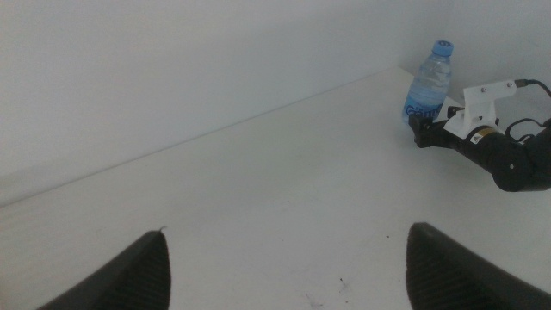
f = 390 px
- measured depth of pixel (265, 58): 69.0 cm
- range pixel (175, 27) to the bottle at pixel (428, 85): 43.1 cm
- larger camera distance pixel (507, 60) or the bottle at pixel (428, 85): pixel (507, 60)
